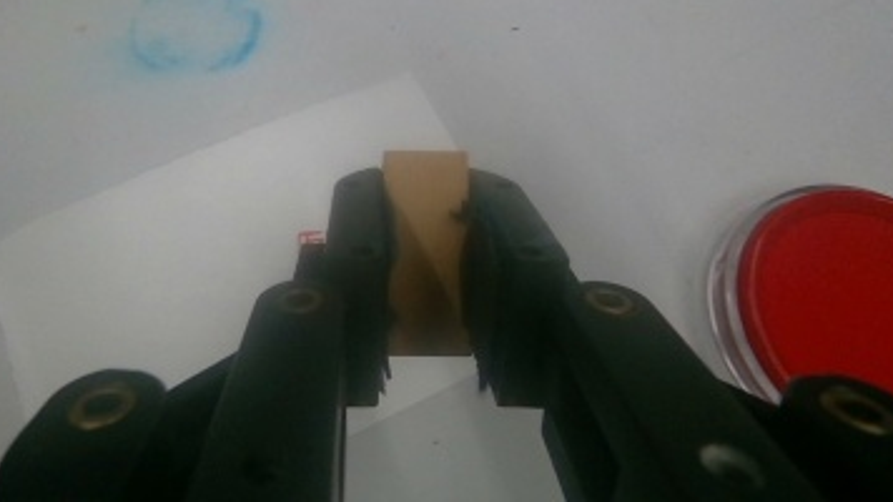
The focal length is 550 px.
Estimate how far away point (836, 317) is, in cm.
15.3
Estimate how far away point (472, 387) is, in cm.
15.6
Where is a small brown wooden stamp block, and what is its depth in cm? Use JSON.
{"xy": [425, 239], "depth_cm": 9.8}
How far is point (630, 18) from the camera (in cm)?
20.4
